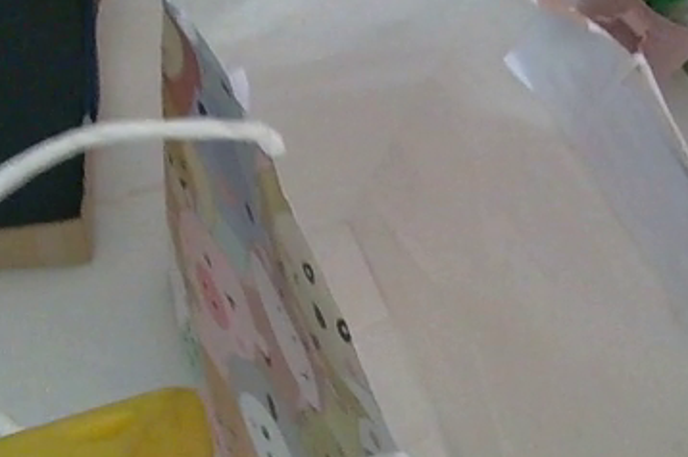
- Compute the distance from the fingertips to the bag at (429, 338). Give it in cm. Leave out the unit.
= 37.2
